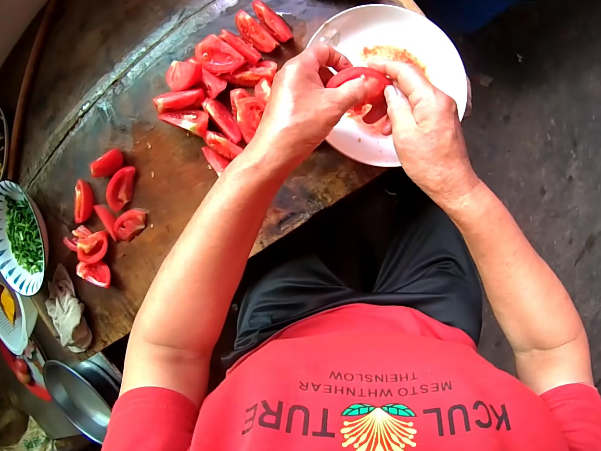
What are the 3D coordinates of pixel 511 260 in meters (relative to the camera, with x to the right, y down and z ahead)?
(0.173, 0.031, 0.222)

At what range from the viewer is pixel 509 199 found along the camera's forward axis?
0.86m

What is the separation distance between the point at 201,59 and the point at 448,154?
0.938 ft

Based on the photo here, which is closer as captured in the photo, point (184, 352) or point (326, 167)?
point (184, 352)

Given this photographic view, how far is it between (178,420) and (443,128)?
291 mm

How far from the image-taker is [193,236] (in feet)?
0.80

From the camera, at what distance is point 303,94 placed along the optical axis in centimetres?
22.9

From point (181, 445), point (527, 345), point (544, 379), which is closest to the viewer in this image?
point (181, 445)

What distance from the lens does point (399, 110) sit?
9.28 inches

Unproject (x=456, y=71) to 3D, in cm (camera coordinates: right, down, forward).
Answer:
(16.8, -16.6, 28.9)

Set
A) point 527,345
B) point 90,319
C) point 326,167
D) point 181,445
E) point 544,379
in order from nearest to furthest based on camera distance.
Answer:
point 181,445
point 544,379
point 527,345
point 326,167
point 90,319

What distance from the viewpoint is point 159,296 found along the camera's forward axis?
9.58 inches

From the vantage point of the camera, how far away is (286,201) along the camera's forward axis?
0.37 metres

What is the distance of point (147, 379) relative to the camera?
0.22 metres

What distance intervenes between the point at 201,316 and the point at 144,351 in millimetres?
62

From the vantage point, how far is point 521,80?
0.79 meters

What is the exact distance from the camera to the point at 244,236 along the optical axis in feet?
0.85

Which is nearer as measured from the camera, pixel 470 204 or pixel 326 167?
pixel 470 204

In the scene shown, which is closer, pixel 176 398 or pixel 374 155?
pixel 176 398

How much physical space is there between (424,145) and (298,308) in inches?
11.28

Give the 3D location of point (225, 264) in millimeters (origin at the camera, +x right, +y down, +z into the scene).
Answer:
(-62, 32, 256)

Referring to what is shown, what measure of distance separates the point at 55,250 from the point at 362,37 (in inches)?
22.26

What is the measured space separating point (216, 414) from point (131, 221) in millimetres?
286
